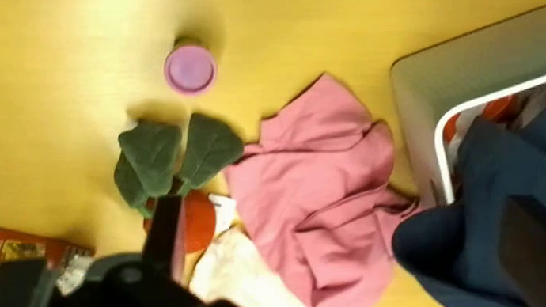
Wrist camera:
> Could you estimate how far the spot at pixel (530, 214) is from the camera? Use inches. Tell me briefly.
The distance from the camera to the spot at pixel (530, 214) is 5.8 inches.
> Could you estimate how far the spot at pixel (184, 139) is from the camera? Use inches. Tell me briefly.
The distance from the camera to the spot at pixel (184, 139) is 24.7 inches.
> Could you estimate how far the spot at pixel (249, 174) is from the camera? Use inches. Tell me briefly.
The distance from the camera to the spot at pixel (249, 174) is 25.8 inches.
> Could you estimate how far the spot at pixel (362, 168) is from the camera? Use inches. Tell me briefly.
The distance from the camera to the spot at pixel (362, 168) is 25.9 inches.
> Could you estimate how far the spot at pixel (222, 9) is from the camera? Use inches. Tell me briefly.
The distance from the camera to the spot at pixel (222, 9) is 22.8 inches.
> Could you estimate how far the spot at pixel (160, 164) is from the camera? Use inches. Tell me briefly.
The distance from the camera to the spot at pixel (160, 164) is 22.5 inches.
